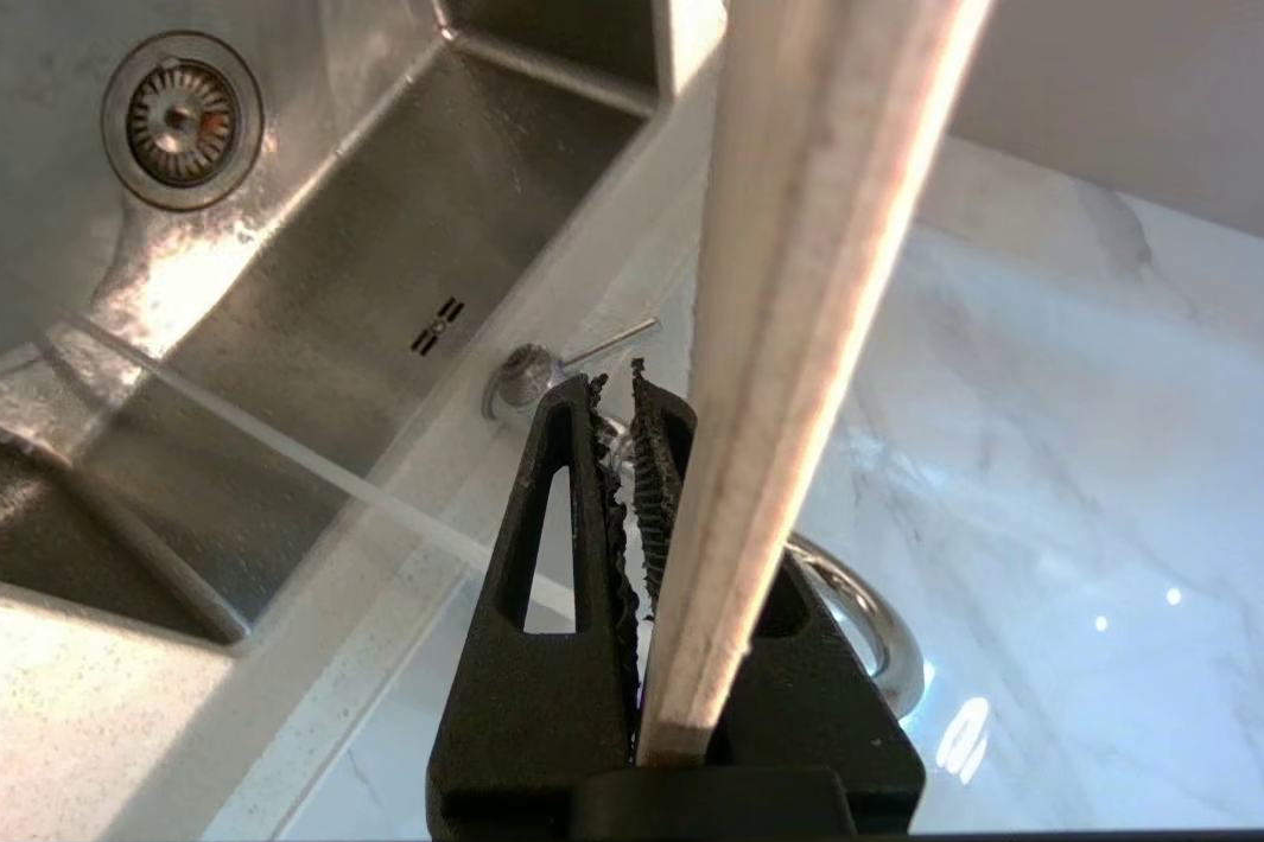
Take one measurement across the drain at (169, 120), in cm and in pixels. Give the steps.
Actual size ≈ 11.0 cm
Endpoints: (102, 120), (261, 120)
Size in the image = 261 − 102 = 159 px
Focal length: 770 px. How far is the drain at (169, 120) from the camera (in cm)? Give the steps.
Distance = focal length × actual size / size in the image = 770 × 11.0 / 159 = 53.3 cm
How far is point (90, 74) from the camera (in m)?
0.45
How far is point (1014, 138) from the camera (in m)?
0.66
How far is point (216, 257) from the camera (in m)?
0.57
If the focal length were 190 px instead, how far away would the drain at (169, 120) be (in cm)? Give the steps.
Distance = focal length × actual size / size in the image = 190 × 11.0 / 159 = 13.1 cm
